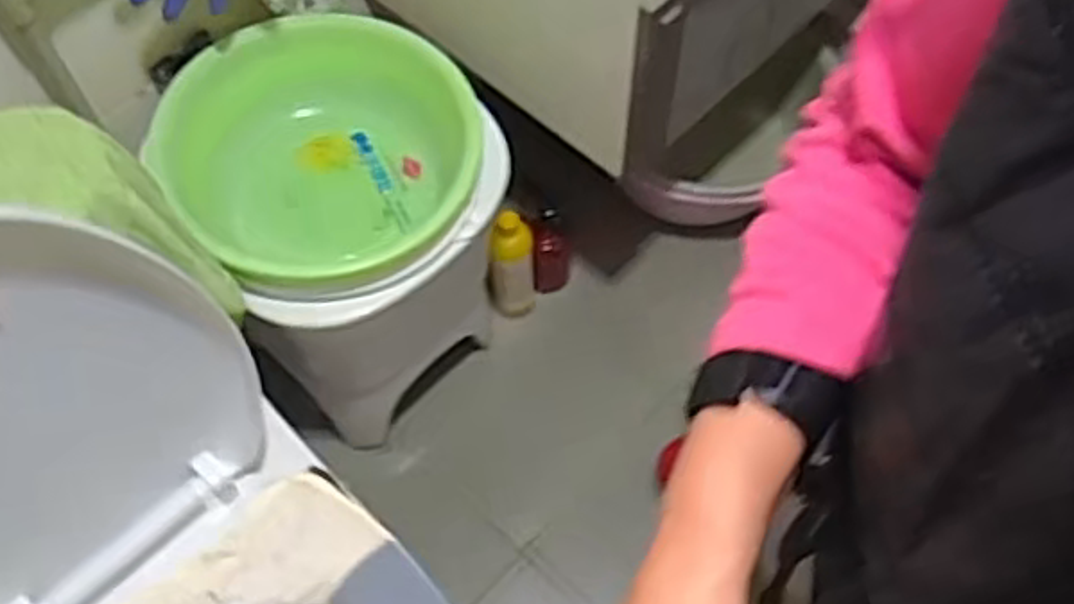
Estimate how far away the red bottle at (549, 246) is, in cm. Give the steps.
Edge pixels: (549, 208), (552, 294)
Actual size ~ 12.3 cm
Size in pixels = sqrt((552 - 549)**2 + (294 - 208)**2) = 86 px
Focal length ~ 1070 px
Distance = focal length * actual size / size in pixels = 1070 * 12.3 / 86 = 153.0 cm
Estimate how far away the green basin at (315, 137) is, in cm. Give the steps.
Edge pixels: (140, 152), (483, 152)
Actual size ~ 37.7 cm
Size in pixels = 483 - 140 = 343 px
Distance = focal length * actual size / size in pixels = 1070 * 37.7 / 343 = 117.6 cm
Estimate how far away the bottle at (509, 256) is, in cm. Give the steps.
Edge pixels: (508, 209), (514, 317)
Actual size ~ 15.1 cm
Size in pixels = sqrt((514 - 508)**2 + (317 - 209)**2) = 108 px
Distance = focal length * actual size / size in pixels = 1070 * 15.1 / 108 = 149.6 cm
